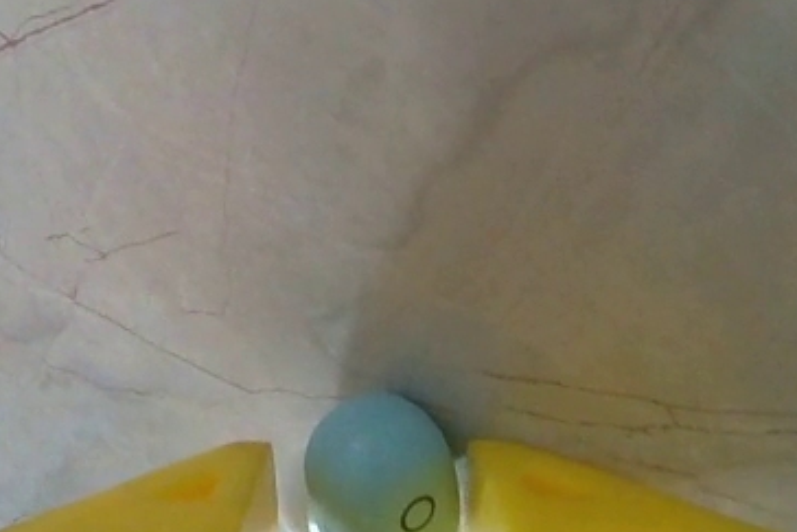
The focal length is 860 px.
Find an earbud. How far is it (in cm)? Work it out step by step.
Location: (384, 482)
Opposite edges: (307, 492), (458, 492)
Apparent size = 458 - 307 = 151 px
Physical size ≈ 1.5 cm
Distance = focal length × physical size / apparent size = 860 × 1.5 / 151 = 8.5 cm
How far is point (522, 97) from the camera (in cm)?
6.7
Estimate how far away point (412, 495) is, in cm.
8.4
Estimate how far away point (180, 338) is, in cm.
11.0
